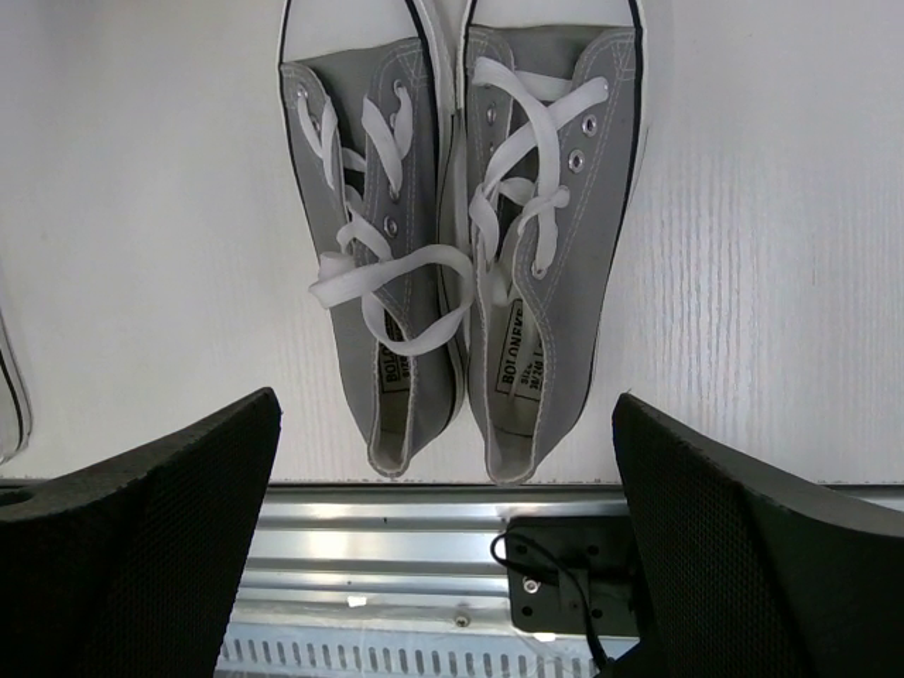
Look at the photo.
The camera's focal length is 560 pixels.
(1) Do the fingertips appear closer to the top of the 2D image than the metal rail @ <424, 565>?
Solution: yes
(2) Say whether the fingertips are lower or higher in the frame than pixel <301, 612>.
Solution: higher
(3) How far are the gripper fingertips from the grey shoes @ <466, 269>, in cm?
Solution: ~9.9 centimeters
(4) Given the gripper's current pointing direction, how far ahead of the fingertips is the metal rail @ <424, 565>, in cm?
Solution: ~2.9 centimeters
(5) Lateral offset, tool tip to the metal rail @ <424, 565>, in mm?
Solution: left 16 millimeters
